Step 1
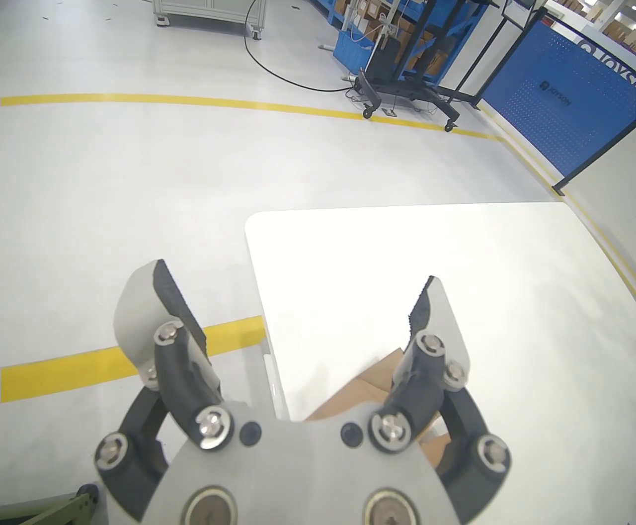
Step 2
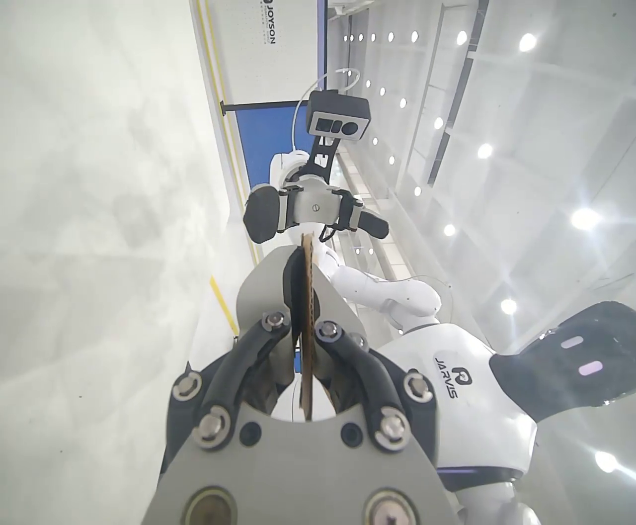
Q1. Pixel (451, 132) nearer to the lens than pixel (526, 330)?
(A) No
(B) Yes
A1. A

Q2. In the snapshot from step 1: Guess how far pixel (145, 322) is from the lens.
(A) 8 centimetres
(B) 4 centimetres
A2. A

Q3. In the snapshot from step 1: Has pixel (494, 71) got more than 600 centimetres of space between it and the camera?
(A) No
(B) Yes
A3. A

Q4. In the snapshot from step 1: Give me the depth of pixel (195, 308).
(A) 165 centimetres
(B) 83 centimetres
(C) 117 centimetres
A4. B

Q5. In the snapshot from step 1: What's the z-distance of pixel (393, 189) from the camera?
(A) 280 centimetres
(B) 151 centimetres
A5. B

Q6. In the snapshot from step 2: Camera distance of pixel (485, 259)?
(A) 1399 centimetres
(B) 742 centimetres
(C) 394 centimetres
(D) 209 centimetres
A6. C

